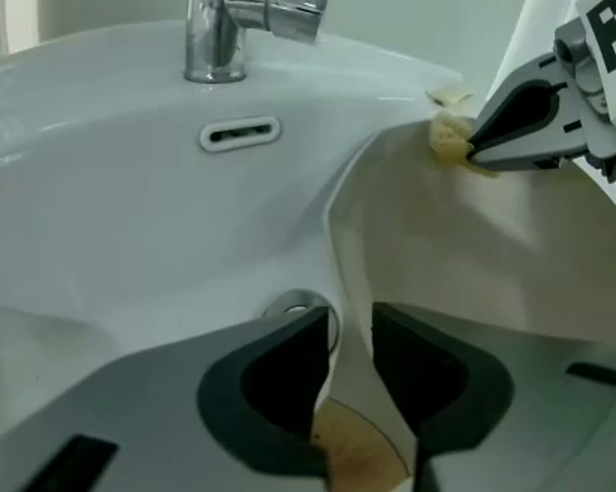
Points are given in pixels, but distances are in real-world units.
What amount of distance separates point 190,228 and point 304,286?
0.109 metres

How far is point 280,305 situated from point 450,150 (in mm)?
206

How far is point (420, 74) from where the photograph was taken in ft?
0.914

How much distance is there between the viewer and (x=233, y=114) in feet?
0.414

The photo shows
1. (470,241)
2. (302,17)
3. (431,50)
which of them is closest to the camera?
(302,17)

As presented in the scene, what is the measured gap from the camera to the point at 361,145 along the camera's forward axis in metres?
0.191

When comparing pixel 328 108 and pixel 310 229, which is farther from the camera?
pixel 310 229

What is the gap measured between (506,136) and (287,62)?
0.717ft

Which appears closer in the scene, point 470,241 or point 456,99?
point 470,241

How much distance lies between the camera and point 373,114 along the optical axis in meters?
0.179

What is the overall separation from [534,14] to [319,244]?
1462 millimetres

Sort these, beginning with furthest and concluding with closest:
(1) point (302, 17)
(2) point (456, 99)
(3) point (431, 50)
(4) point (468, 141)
1. (3) point (431, 50)
2. (2) point (456, 99)
3. (4) point (468, 141)
4. (1) point (302, 17)

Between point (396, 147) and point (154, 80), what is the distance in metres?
0.222

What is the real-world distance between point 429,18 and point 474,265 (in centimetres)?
60.4

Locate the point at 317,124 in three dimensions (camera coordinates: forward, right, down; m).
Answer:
(0.159, 0.005, -0.093)

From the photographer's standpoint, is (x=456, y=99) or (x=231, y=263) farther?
(x=456, y=99)

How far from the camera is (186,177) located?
13.3 centimetres

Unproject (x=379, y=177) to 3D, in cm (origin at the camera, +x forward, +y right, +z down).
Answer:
(20.4, 6.8, -6.6)

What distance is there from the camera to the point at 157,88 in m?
0.118

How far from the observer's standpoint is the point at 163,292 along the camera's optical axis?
0.165m

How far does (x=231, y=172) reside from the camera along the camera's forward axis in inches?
5.80

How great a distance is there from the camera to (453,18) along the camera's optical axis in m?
0.338

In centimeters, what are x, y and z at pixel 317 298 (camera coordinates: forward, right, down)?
(21.0, 0.8, 4.8)
